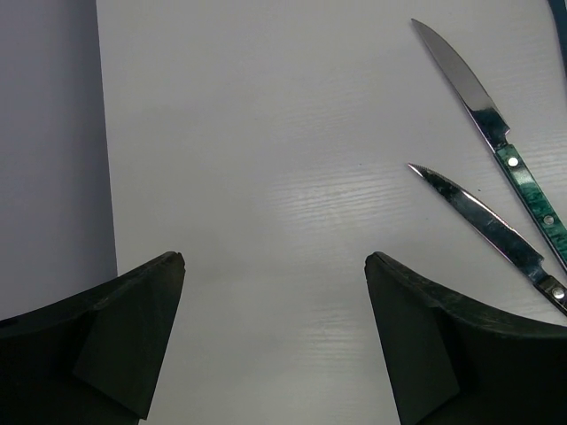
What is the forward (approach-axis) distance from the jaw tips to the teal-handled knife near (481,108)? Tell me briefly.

5.5 inches in the pointing direction.

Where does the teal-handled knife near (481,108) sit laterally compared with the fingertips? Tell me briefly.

Approximately 5.9 inches right.

